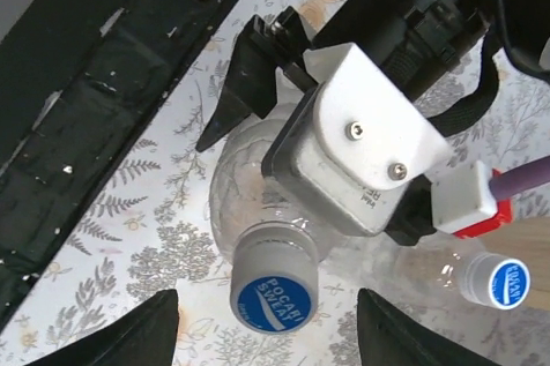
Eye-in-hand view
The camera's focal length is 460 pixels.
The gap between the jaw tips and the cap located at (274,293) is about 0.3 centimetres.
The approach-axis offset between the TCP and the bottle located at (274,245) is 2.1 centimetres.
